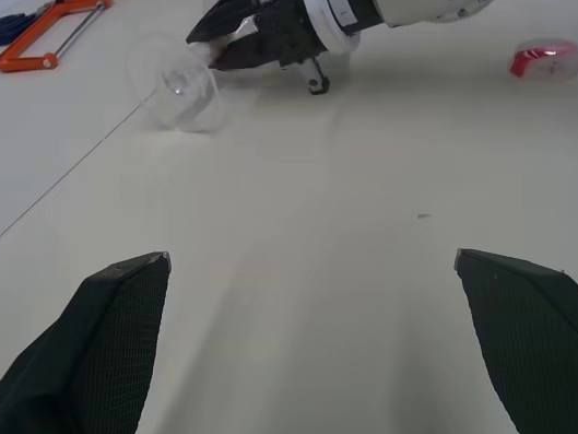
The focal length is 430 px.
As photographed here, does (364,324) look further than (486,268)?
Yes

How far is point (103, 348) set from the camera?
6.6 centimetres

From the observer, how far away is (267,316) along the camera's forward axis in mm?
179

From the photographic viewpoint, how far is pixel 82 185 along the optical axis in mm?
268

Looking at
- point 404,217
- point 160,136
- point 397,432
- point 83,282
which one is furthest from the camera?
point 160,136

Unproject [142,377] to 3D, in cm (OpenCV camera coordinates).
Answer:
(-2.8, 3.1, 8.0)

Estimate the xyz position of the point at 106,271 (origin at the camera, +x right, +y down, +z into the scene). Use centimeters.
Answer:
(-3.6, 1.1, 8.4)

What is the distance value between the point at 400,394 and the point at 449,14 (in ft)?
0.677

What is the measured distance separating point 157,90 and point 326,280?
0.642 feet

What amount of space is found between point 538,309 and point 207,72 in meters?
0.262

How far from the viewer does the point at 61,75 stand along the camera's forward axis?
1.344 ft

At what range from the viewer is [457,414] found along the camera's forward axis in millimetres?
138

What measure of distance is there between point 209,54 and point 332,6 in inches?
3.86

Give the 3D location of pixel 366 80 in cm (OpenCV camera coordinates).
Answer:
(5.5, -9.7, 30.8)

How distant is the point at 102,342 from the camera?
66 millimetres

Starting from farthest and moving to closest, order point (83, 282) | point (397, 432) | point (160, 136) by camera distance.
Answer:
point (160, 136) → point (397, 432) → point (83, 282)

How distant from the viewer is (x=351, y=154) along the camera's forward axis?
0.820ft

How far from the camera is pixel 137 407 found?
0.077m

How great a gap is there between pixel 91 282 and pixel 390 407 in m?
0.111

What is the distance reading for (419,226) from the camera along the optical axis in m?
0.201

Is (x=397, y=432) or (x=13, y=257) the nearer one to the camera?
(x=397, y=432)

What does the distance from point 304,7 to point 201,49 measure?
0.084 metres
